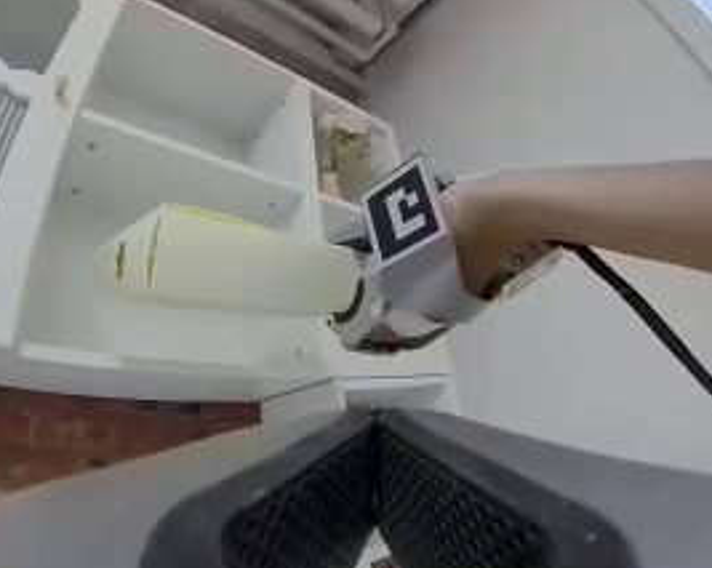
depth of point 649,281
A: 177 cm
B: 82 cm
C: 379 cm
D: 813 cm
B: 82 cm

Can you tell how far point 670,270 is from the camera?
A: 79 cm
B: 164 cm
A: 79 cm

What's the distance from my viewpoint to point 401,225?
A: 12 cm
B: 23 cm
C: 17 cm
B: 23 cm

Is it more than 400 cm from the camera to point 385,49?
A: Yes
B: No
B: No

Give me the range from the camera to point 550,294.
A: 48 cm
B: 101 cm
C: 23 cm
B: 101 cm

